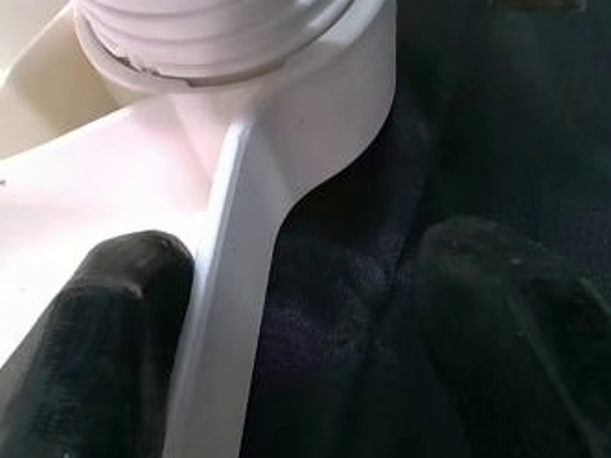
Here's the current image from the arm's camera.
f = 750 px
Let me know how far beyond the spot at pixel (x=21, y=405) the spot at pixel (x=199, y=286) sits along the viewing direction.
(a) 7.4 cm
(b) 3.5 cm

b

How far from the camera would you say the spot at pixel (x=346, y=116) is?
(a) 4.1 cm
(b) 5.8 cm
(c) 8.2 cm
(d) 11.5 cm

d

What's the range from the camera to the spot at pixel (x=57, y=407)?
(a) 21.1 cm
(b) 14.0 cm
(c) 9.3 cm
(d) 6.2 cm

d

In this picture, how far from the camera is the spot at pixel (x=284, y=227)?
(a) 22.0 cm
(b) 8.3 cm
(c) 13.5 cm

c

